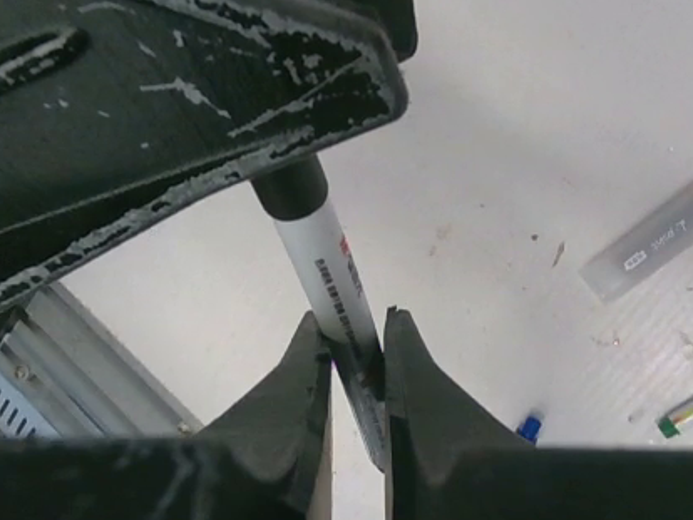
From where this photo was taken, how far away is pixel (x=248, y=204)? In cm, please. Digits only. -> 43.3
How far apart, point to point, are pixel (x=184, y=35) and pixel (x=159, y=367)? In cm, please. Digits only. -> 41.8
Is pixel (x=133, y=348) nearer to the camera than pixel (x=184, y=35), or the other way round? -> pixel (x=184, y=35)
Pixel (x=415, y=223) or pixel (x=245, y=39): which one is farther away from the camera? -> pixel (x=415, y=223)
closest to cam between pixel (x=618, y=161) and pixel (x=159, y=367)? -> pixel (x=618, y=161)
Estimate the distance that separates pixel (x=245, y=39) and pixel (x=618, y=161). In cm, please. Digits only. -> 32.9
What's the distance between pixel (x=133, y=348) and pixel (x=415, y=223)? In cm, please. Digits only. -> 22.3
